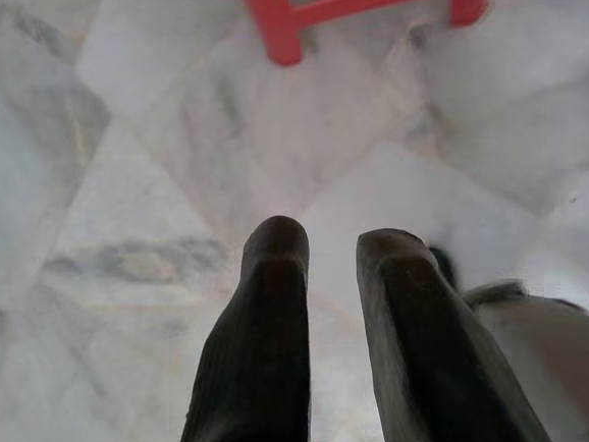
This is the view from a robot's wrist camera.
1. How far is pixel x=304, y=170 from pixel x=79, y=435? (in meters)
approximately 0.679 meters
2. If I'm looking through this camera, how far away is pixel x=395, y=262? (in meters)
approximately 0.074 meters
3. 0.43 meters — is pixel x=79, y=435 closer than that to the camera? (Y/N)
N
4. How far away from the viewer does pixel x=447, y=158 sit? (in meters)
approximately 0.608 meters
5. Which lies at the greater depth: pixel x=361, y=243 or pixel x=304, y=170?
pixel x=304, y=170
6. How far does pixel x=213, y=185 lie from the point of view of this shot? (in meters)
approximately 0.701 meters
